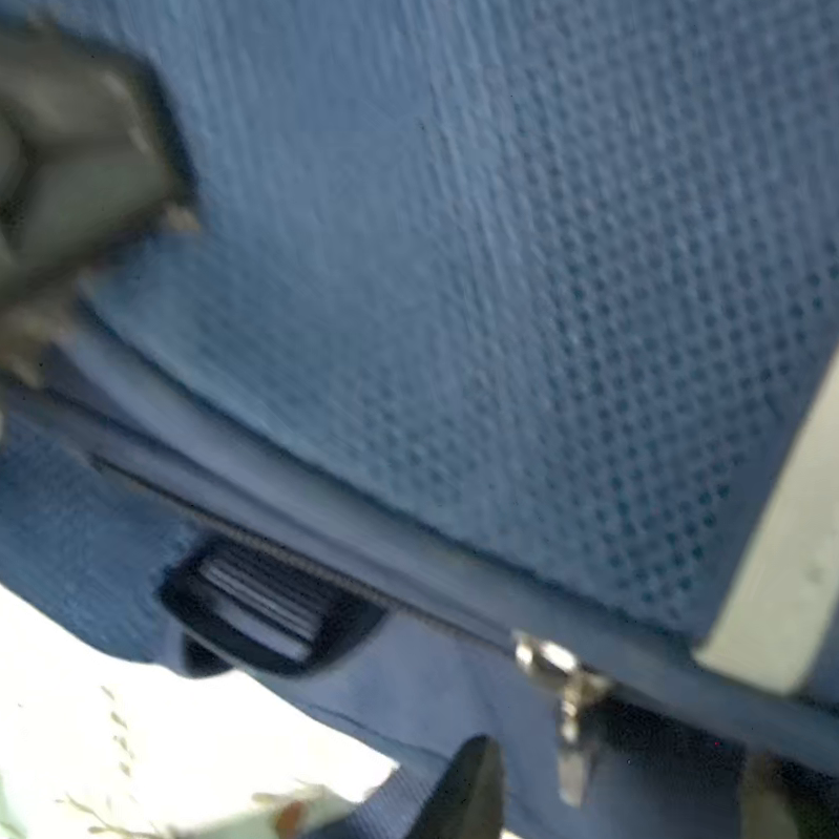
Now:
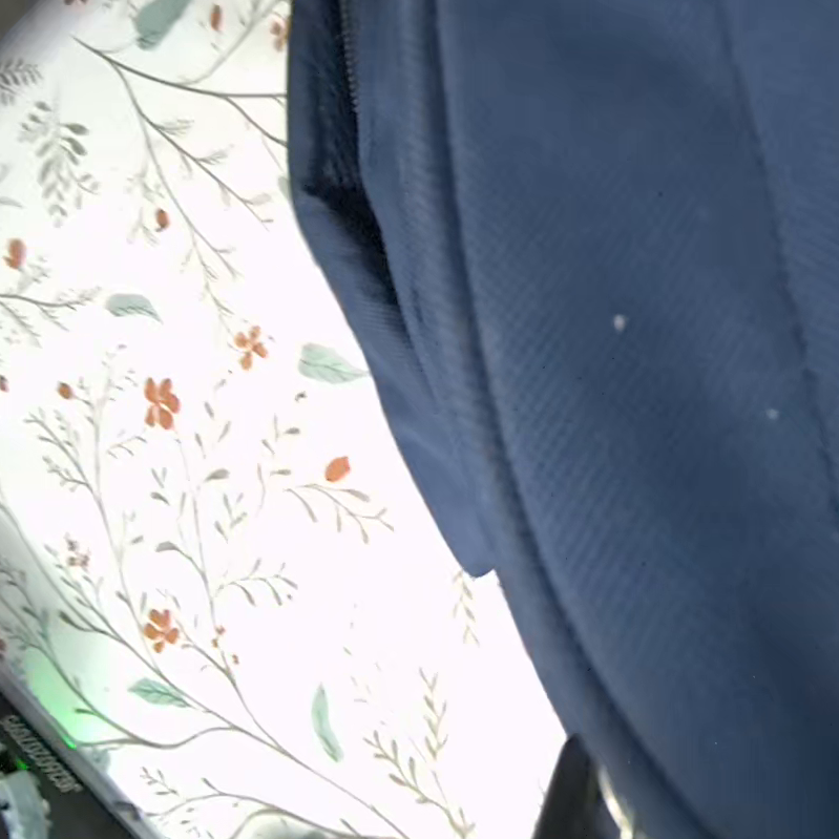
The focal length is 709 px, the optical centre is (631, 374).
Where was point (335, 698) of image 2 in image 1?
[12, 773]
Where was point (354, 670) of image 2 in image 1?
[30, 725]
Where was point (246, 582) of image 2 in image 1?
out of view
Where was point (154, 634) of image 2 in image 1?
out of view
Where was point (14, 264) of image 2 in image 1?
out of view
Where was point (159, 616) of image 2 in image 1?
out of view
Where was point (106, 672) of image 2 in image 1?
out of view
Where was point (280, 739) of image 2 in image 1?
out of view
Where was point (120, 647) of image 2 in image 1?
out of view
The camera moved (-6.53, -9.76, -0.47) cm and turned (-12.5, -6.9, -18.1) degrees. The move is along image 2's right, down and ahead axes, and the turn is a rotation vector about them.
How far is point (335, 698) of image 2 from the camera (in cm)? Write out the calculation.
Match in image 1: (12, 773)
Lens distortion: small, but non-square pixels can throw off triangulation
Depth by eye ≈ 23.4 cm
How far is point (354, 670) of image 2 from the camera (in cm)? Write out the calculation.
Match in image 1: (30, 725)
Lens distortion: small, but non-square pixels can throw off triangulation
Depth by eye ≈ 23.2 cm
